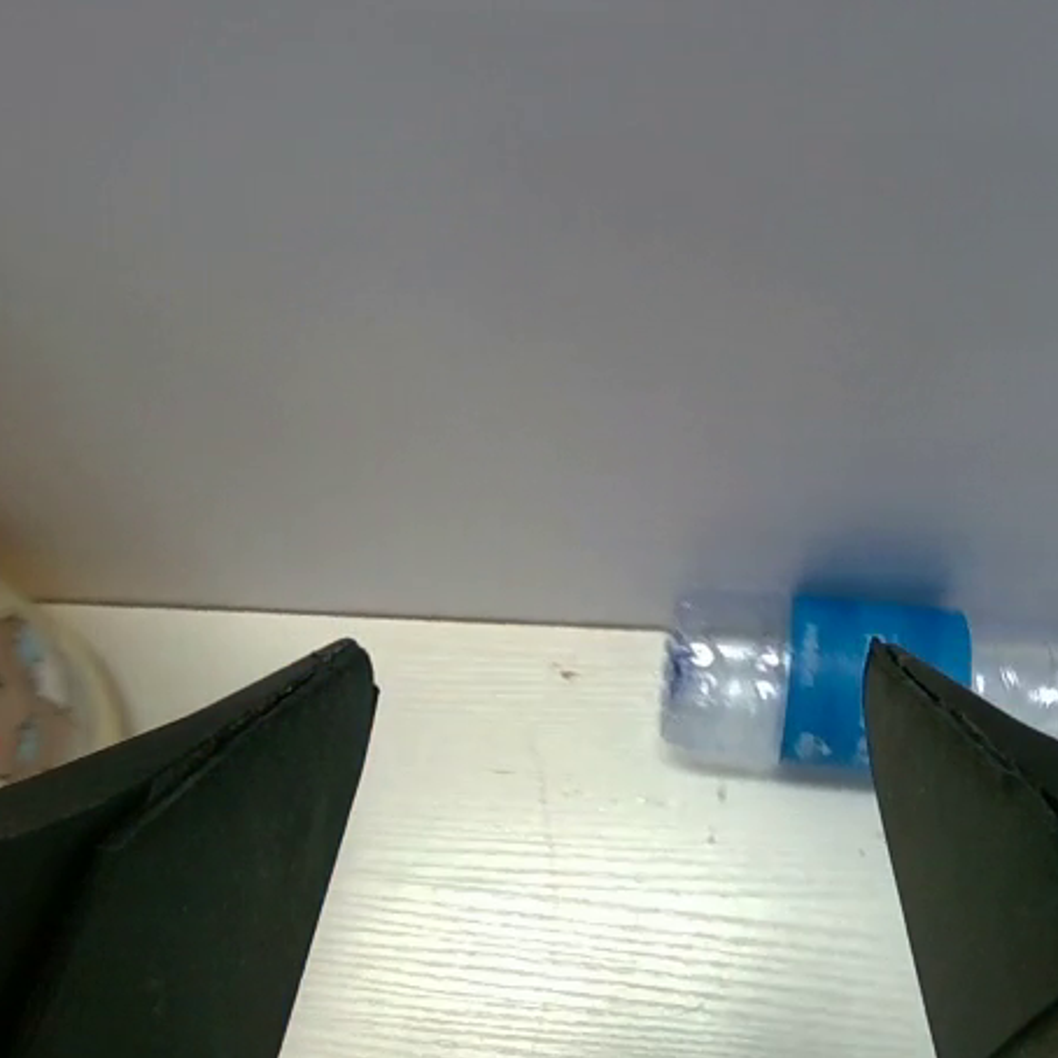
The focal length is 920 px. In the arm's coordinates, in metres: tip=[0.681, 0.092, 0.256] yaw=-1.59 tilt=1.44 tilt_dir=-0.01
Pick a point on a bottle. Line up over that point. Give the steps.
Bottle: pixel (760, 667)
Spot straight below the gripper: (672, 922)
Gap right in the image: about 0.035 m
Gap up in the image: about 0.077 m
Image right, in the arm's axes = (cos(yaw), sin(yaw)) = (cos(-1.59), sin(-1.59)) = (-0.019, -1.000)
Image up, in the arm's axes = (-sin(yaw), cos(yaw)) = (1.000, -0.019)
Move = gap right * image right + gap up * image up = 0.035 * (-0.019, -1.000) + 0.077 * (1.000, -0.019) = (0.076, -0.036) m
Goal = tip + move = (0.681, 0.092) + (0.076, -0.036) = (0.757, 0.056) m
Length of the move = sqrt(0.076^2 + (-0.036)^2) = 0.084 m
Lined up before moving (within 0.02 m)? 0.084 >= 0.02, so no
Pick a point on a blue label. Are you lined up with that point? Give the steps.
Blue label: pixel (833, 632)
Spot straight below the gripper: (672, 922)
Gap right in the image: about 0.060 m
Gap up in the image: about 0.087 m
Image right, in the arm's axes = (cos(yaw), sin(yaw)) = (cos(-1.59), sin(-1.59)) = (-0.019, -1.000)
Image up, in the arm's axes = (-sin(yaw), cos(yaw)) = (1.000, -0.019)
Move = gap right * image right + gap up * image up = 0.060 * (-0.019, -1.000) + 0.087 * (1.000, -0.019) = (0.086, -0.062) m
Goal = tip + move = (0.681, 0.092) + (0.086, -0.062) = (0.767, 0.030) m
Length of the move = sqrt(0.086^2 + (-0.062)^2) = 0.106 m
Lined up (within 0.02 m)? 0.106 >= 0.02, so no
